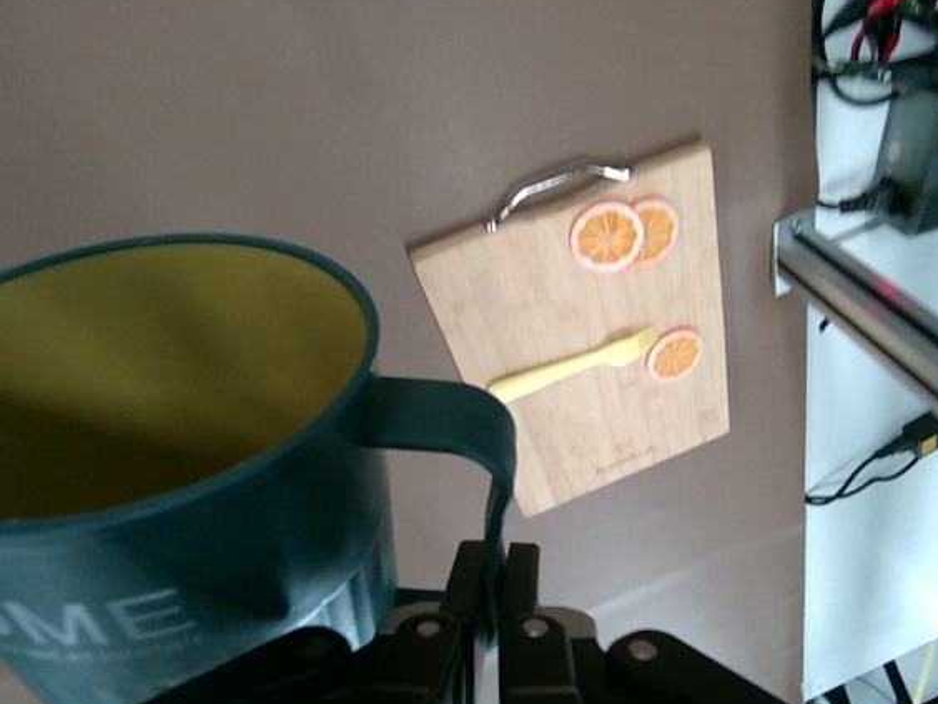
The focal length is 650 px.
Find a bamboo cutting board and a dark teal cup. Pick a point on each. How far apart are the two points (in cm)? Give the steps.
Bamboo cutting board: at (516, 303), depth ≈ 51.2 cm
Dark teal cup: at (197, 411), depth ≈ 16.0 cm
Difference in the image plane ≈ 8.9 cm
Depth difference = 51.2 − 16.0 = 35.2 cm
Total distance = √(difference in the image plane² + depth difference²) = √(8.9² + 35.2²) = 36.3 cm
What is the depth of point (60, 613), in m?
0.092
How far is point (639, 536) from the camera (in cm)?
79.2
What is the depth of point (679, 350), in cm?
59.4
